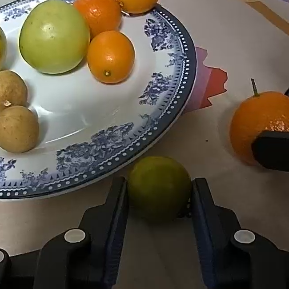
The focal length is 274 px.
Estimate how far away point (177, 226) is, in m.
0.121
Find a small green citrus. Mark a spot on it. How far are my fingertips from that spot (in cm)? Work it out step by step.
Where the fingertips would meet: pixel (158, 187), depth ≈ 13.1 cm
Small green citrus: pixel (159, 189), depth ≈ 10.7 cm
Forward = object depth − fingertip depth = 10.7 − 13.1 = -2.4 cm
Right of the fingertips ≈ 0.1 cm
Down from the fingertips ≈ -0.5 cm
Distance = √(forward² + right² + down²) = √((-2.4)² + 0.1² + (-0.5)²) = 2.5 cm
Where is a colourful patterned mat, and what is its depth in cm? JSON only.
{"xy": [274, 27], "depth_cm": 24.6}
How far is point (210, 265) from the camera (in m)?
0.072
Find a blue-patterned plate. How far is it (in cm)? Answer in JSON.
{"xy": [162, 80], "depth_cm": 16.9}
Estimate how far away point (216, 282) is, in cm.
6.5
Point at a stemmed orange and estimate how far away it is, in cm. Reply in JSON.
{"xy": [264, 120], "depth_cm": 11.9}
